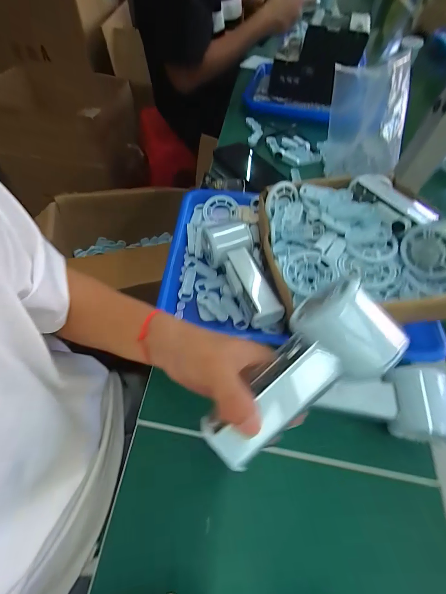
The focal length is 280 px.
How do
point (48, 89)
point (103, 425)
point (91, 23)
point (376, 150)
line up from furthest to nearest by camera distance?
point (48, 89) → point (91, 23) → point (376, 150) → point (103, 425)

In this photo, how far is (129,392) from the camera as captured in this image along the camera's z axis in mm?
418

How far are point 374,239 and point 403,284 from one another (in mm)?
59

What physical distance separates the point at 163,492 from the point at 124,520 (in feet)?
0.13

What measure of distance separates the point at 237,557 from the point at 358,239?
0.34 metres

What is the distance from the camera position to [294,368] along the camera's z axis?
205mm

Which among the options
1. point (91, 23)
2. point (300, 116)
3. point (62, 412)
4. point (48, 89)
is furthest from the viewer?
point (48, 89)

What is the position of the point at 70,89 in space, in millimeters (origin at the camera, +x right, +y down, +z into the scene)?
(-668, -914, 1143)

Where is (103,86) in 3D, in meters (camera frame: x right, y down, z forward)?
(-0.490, -0.863, 1.073)

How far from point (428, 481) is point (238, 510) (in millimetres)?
183

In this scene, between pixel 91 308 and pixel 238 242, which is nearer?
pixel 91 308

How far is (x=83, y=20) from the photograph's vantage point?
2.835 feet

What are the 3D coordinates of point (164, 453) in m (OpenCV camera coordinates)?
(-0.063, 0.163, 0.309)

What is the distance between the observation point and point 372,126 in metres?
0.45

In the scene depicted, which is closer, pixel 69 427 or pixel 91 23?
pixel 69 427

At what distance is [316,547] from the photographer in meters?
0.27

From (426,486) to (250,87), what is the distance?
2.659ft

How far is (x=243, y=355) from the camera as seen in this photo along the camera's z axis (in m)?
0.23

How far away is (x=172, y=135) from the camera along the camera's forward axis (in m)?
1.01

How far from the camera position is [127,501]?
11.31 inches

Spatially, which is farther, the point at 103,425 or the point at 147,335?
the point at 103,425

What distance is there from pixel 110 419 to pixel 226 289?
0.21 metres

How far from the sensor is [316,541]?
27.7 cm
